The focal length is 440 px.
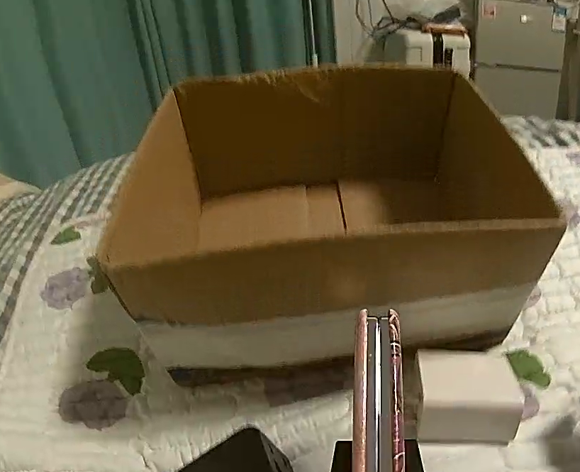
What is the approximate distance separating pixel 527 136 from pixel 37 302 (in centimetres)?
51.3

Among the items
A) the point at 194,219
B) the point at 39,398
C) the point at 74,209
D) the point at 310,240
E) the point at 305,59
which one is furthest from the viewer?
the point at 305,59

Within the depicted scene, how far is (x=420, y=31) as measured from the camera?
1.52m

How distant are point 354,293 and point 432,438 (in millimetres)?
80

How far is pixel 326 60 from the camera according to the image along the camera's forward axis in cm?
199.3

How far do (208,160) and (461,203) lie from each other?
19.8cm

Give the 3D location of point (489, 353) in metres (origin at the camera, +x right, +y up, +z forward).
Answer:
(0.123, -0.070, 0.242)

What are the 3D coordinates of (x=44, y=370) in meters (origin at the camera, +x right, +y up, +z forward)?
(-0.176, -0.080, 0.261)

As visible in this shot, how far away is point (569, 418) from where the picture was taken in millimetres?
188

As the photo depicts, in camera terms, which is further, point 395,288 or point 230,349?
point 230,349

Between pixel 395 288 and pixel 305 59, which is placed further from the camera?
pixel 305 59

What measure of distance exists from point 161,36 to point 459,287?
214.6 centimetres

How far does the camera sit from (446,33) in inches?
57.90

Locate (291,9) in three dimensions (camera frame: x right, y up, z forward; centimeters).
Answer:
(-4.0, 109.7, 190.6)

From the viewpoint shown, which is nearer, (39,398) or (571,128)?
(39,398)

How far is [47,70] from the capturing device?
1.20 metres

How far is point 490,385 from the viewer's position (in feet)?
0.60

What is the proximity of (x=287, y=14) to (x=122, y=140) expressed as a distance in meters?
0.94

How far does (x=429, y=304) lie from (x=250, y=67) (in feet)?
6.71

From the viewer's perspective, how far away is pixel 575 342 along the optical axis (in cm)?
24.0

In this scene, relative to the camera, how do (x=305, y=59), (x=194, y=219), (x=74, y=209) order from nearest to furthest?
(x=194, y=219)
(x=74, y=209)
(x=305, y=59)

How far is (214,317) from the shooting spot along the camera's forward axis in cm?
19.6

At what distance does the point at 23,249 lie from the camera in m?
0.37
